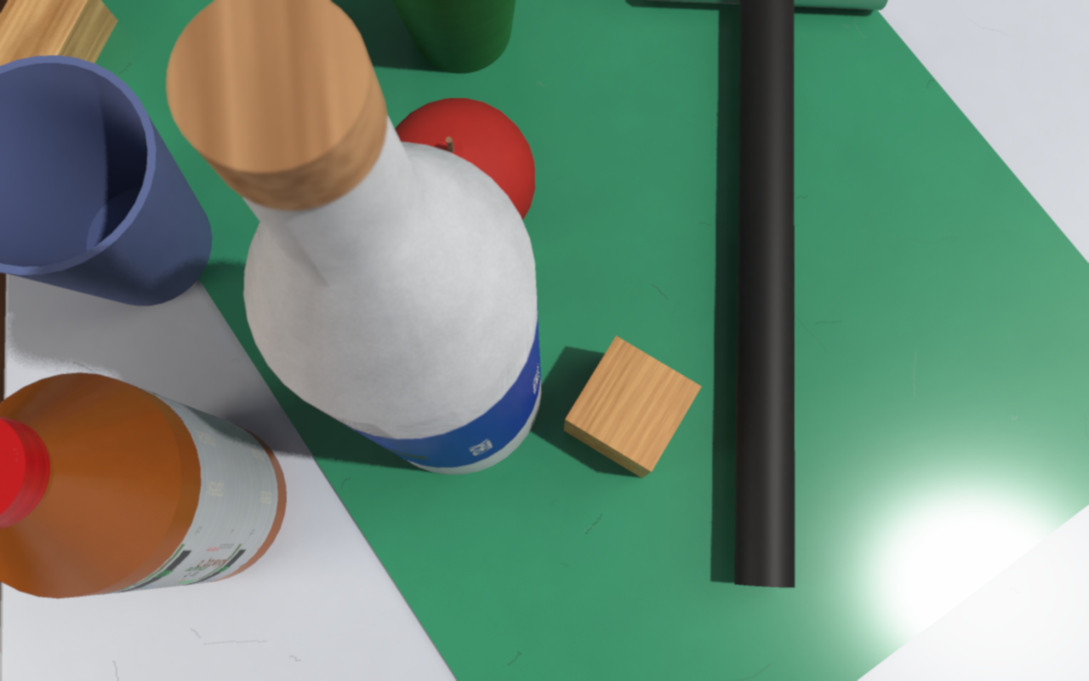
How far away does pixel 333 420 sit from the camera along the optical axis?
0.440 meters

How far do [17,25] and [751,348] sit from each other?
1.168 ft

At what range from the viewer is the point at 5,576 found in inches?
11.79

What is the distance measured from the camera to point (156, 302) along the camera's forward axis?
446mm

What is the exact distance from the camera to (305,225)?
0.170 m

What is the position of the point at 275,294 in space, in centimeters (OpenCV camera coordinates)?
(-6.1, -1.0, 22.6)

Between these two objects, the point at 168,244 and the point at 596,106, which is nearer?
the point at 168,244

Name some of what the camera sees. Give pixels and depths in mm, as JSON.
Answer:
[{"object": "bottle", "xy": [362, 238], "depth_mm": 183}]

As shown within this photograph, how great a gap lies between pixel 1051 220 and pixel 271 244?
378mm

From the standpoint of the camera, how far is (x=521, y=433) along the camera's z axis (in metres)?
0.413

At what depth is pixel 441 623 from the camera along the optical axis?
1.387ft

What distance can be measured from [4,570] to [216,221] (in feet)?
0.669

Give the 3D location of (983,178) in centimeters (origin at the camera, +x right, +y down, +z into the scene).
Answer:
(20.2, -7.5, 46.1)

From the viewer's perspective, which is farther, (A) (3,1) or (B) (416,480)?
(A) (3,1)

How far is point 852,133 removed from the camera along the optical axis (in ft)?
1.528

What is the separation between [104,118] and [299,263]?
0.254 metres

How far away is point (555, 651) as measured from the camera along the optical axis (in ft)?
1.378

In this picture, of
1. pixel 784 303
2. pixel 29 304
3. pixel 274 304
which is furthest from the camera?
pixel 29 304
